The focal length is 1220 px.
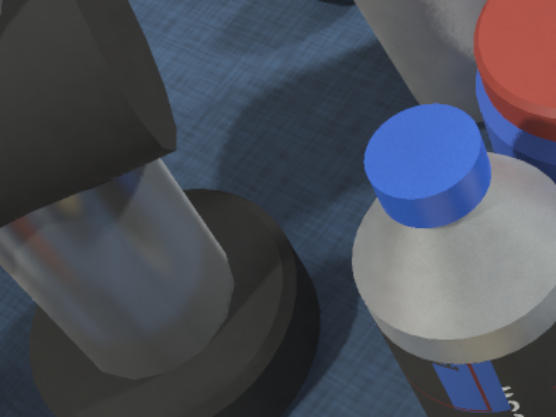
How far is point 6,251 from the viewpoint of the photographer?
0.37m

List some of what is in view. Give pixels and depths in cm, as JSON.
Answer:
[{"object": "bottle", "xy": [483, 297], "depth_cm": 31.9}]

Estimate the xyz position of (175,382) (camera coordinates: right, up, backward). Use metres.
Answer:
(-0.036, -0.061, -0.423)

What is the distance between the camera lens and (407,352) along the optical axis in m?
0.34

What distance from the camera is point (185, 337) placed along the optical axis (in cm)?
41.9

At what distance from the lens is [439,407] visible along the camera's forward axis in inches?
14.48

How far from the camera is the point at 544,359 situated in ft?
1.12

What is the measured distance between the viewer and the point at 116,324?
1.316 feet

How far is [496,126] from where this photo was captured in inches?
14.63

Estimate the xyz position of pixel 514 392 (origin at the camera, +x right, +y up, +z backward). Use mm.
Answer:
(67, -52, -348)

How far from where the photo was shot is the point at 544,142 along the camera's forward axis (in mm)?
359
